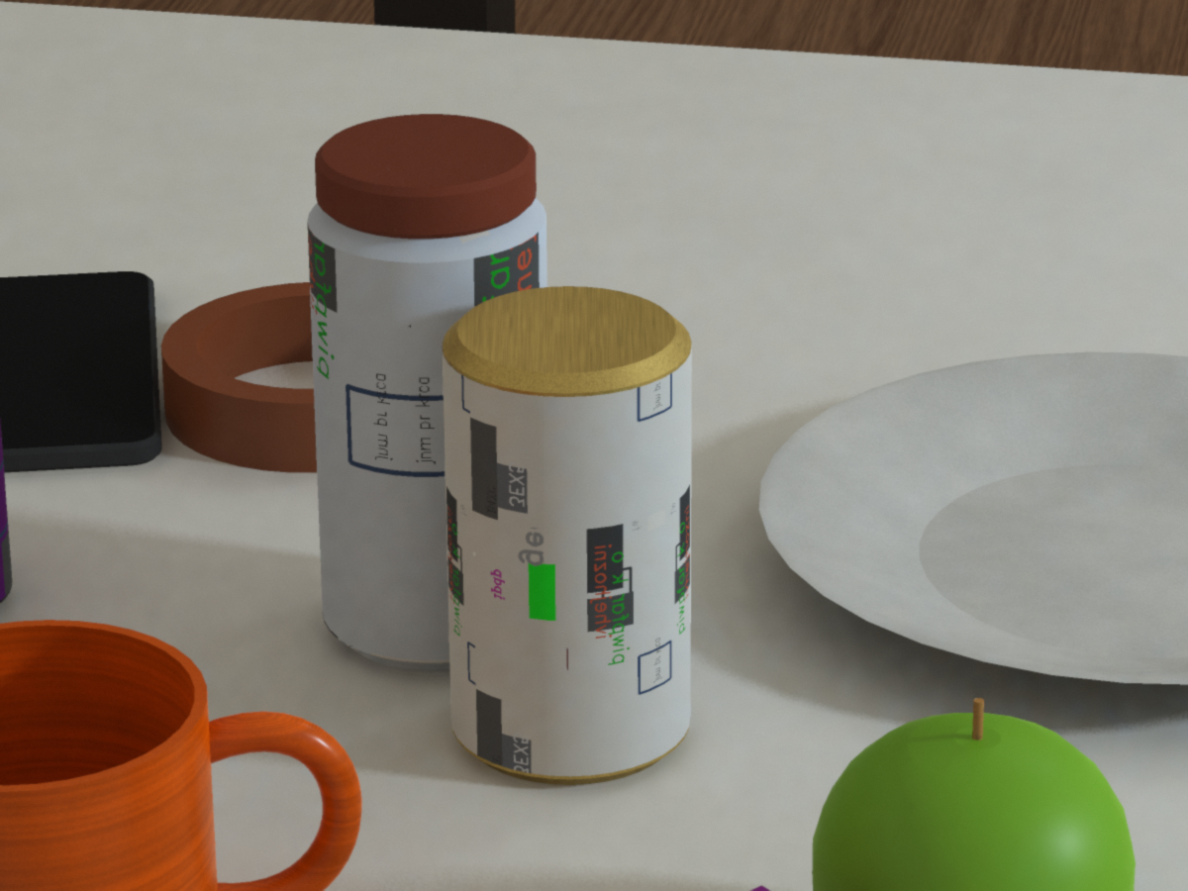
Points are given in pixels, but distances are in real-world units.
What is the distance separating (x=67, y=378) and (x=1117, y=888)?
48.3cm

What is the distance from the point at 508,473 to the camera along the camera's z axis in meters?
1.068

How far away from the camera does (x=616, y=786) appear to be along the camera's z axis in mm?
1107

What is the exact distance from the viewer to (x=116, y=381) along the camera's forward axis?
4.371 feet

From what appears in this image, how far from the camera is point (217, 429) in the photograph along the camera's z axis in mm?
1291

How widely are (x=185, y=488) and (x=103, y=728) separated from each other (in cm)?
25.5

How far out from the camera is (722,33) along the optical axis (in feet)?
11.426

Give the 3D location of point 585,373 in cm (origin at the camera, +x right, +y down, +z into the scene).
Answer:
(-0.2, -1.9, 105.6)

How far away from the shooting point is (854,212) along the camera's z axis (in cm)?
148.5

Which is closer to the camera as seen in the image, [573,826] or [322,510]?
[573,826]

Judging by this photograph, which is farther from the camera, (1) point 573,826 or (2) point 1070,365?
(2) point 1070,365

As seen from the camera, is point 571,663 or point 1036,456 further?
point 1036,456

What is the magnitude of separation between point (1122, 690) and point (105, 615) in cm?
29.6

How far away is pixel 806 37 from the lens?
3.472 metres

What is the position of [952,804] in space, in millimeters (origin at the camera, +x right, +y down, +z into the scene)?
(85, 85, 964)

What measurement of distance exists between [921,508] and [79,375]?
0.935 ft

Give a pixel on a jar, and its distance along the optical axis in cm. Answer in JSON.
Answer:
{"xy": [377, 349], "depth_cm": 112.1}

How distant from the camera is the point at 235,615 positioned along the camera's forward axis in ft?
3.935
